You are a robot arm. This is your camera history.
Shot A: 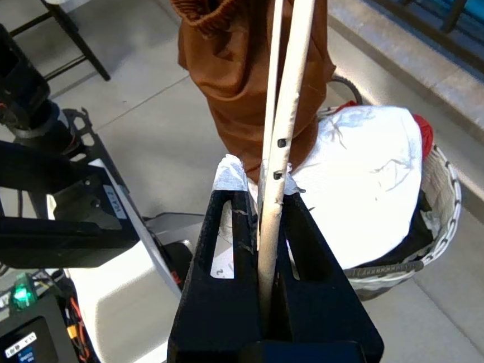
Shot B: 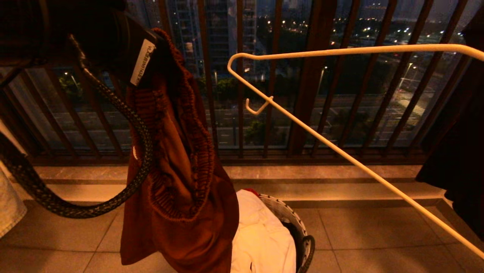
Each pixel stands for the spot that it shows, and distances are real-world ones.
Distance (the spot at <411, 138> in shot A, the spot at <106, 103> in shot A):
106.2 cm.
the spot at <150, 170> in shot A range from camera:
115.9 cm.
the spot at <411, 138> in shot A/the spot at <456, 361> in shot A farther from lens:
The spot at <456, 361> in shot A.
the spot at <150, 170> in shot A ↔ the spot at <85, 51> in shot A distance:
50.4 cm.
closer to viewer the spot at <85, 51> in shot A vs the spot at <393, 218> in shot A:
The spot at <393, 218> in shot A.
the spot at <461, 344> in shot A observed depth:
83.5 cm.
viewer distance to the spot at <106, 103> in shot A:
131.8 cm.
